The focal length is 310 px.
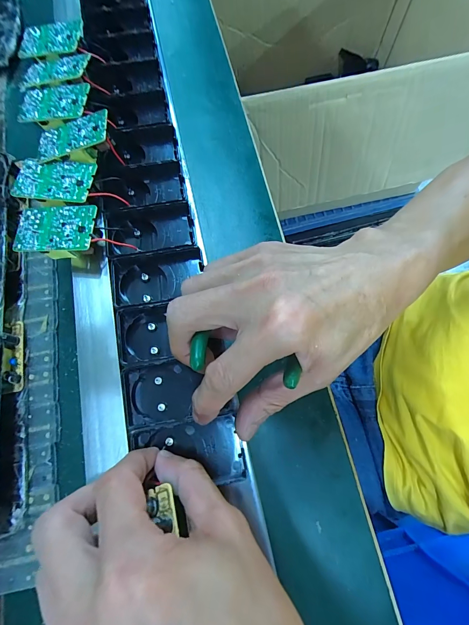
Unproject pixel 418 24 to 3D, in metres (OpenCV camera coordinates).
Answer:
(0.422, -0.660, 0.702)

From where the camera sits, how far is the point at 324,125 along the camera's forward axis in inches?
19.26

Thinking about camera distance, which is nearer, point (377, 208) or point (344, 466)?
point (344, 466)

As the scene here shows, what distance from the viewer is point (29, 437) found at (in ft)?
0.860

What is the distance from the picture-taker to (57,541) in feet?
0.443

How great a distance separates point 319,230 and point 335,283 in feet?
2.135

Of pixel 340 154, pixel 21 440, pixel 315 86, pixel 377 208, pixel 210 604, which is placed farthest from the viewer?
pixel 377 208

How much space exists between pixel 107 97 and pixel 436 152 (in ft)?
1.831

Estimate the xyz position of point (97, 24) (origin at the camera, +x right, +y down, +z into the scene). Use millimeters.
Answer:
(-149, -313, 333)

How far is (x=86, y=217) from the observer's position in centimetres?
23.1

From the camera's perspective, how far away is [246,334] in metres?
0.165

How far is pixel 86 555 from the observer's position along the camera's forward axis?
0.132m

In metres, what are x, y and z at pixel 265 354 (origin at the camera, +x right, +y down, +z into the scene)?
(0.016, 0.021, 0.158)

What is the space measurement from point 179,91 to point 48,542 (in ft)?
1.525

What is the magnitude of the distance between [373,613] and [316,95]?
0.590m

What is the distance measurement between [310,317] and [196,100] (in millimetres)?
374

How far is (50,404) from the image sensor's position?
0.888 feet

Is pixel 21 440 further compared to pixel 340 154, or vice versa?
pixel 340 154

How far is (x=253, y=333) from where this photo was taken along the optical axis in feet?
0.530

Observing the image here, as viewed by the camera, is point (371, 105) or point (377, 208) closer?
point (371, 105)

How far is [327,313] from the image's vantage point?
0.525 feet

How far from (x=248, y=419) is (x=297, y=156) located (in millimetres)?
473

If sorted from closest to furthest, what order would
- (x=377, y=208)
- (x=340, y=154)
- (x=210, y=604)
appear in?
(x=210, y=604)
(x=340, y=154)
(x=377, y=208)
